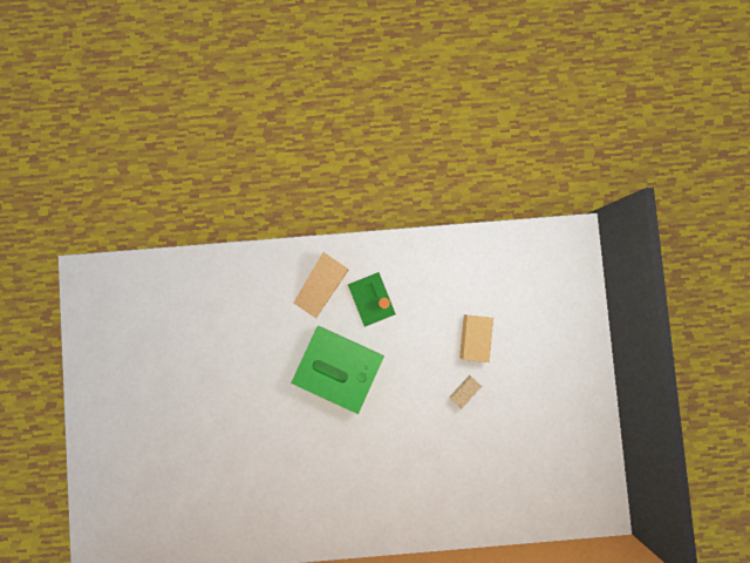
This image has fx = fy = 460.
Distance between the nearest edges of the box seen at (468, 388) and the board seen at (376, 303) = 9.4 inches
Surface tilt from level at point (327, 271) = 24°
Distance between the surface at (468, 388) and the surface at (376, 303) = 12.1 inches
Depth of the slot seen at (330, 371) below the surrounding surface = 1.2 inches
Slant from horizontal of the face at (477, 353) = 0°
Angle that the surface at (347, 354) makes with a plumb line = 90°
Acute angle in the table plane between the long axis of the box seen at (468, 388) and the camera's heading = 39°
